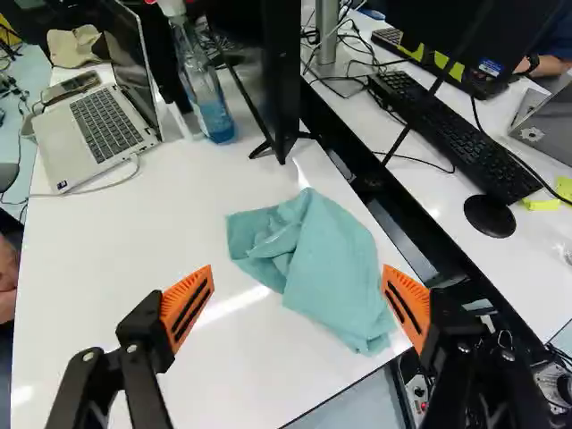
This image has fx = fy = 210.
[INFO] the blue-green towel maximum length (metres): 0.290
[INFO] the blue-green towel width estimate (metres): 0.181
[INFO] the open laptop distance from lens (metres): 0.501
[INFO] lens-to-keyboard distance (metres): 0.447
